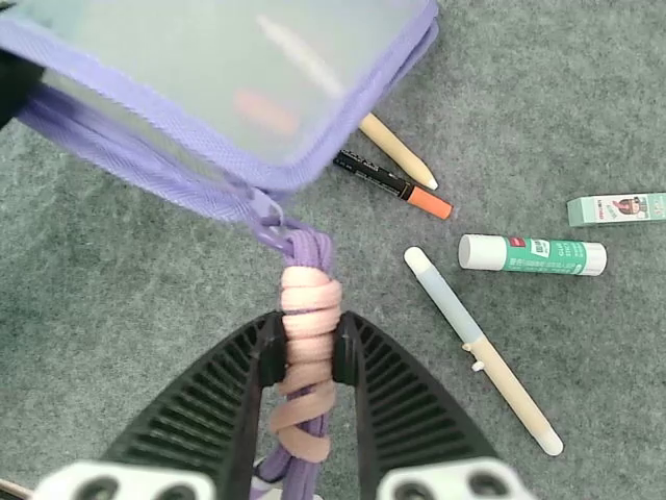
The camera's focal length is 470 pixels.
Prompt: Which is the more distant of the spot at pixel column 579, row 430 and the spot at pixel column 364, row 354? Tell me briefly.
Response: The spot at pixel column 579, row 430 lies farther out.

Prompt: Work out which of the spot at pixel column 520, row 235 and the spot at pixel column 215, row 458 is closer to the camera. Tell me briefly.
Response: The spot at pixel column 215, row 458 sits closer.

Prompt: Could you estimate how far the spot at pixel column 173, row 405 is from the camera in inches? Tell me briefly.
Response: 3.6in or so.

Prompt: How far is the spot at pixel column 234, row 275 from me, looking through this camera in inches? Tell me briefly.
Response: I'd estimate 10.4in.

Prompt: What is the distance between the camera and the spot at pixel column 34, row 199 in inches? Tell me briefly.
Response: It's about 10.4in away.

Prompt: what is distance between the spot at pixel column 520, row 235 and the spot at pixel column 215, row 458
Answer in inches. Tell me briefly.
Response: I get 9.5in.

